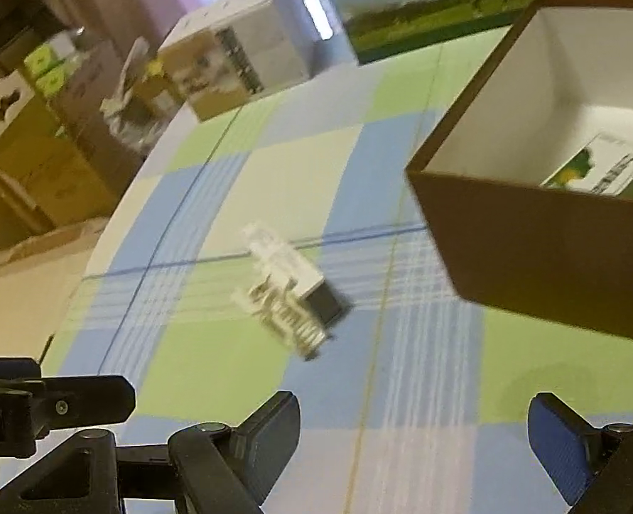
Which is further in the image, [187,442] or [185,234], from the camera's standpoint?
[185,234]

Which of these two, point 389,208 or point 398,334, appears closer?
point 398,334

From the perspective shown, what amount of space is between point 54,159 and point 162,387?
1.07m

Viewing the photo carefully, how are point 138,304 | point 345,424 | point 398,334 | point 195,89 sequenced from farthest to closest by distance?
1. point 195,89
2. point 138,304
3. point 398,334
4. point 345,424

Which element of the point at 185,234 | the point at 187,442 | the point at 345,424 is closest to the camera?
the point at 187,442

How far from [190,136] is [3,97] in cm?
112.0

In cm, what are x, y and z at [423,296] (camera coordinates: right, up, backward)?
(7.8, -2.9, -38.4)

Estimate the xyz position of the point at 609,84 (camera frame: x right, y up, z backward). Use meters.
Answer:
(0.256, 0.160, -0.407)

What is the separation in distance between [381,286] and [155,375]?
217 millimetres

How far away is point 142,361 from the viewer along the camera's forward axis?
18.72 inches

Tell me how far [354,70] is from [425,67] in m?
0.11

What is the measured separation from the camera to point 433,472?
28.9 centimetres

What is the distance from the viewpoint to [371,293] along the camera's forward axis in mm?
408

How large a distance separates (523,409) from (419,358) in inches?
3.25

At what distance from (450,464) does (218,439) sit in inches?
9.08

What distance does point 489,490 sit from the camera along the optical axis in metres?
0.27

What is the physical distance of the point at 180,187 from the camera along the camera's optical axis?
66.3cm

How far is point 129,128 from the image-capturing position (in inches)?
50.55

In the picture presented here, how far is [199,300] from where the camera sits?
1.626 feet

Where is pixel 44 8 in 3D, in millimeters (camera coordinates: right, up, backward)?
(-1131, 979, -1766)

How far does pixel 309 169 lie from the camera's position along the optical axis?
56.2 centimetres

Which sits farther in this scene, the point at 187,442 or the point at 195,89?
the point at 195,89

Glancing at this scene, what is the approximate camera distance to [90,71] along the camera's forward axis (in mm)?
1326
